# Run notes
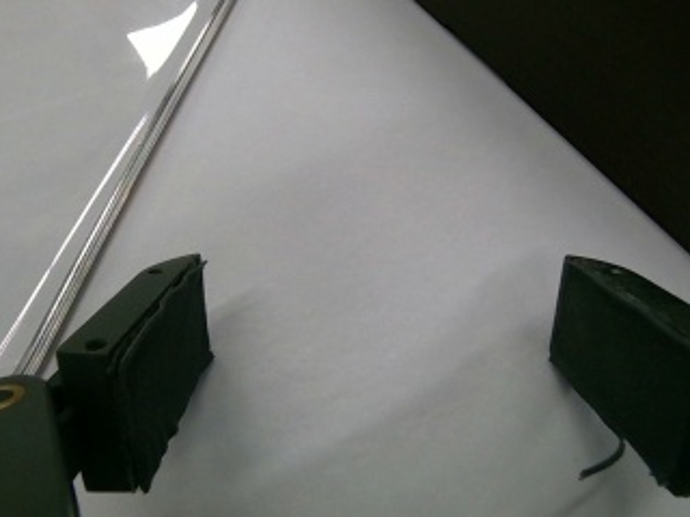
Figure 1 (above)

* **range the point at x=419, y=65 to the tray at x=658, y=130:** 7 cm
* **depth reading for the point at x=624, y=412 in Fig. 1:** 7 cm
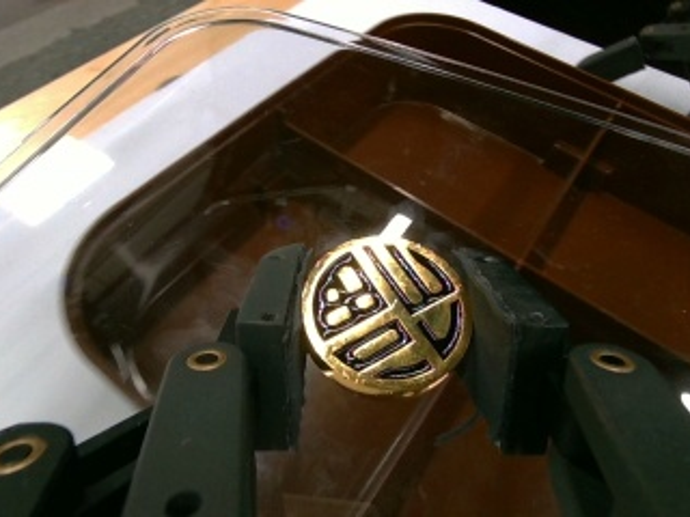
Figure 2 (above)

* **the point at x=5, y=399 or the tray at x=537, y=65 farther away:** the tray at x=537, y=65
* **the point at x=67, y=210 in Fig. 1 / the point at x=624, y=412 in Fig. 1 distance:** 13 cm
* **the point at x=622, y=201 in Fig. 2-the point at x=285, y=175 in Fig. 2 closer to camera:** the point at x=285, y=175 in Fig. 2
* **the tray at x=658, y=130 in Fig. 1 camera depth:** 11 cm
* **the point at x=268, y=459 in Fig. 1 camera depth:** 10 cm
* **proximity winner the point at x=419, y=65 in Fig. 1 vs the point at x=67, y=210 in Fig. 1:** the point at x=67, y=210 in Fig. 1
